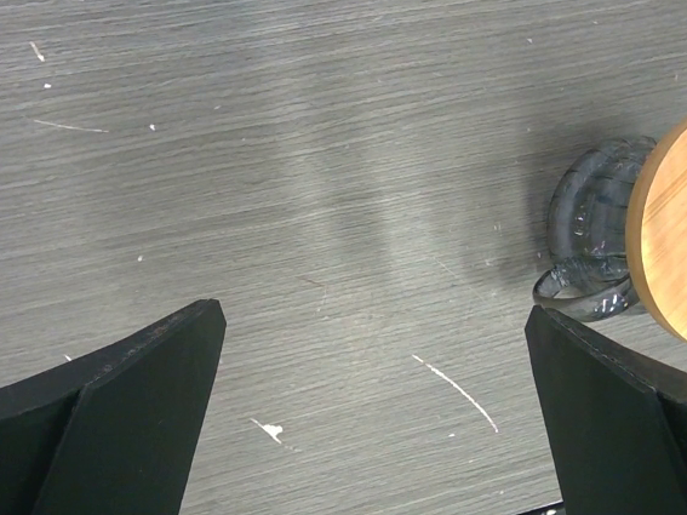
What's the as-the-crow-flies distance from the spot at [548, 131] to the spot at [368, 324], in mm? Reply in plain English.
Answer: They're about 162 millimetres apart.
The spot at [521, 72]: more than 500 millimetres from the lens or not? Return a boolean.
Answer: false
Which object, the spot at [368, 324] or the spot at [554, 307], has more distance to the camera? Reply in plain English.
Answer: The spot at [368, 324] is further away.
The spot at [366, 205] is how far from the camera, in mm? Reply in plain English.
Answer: 310 millimetres, roughly.
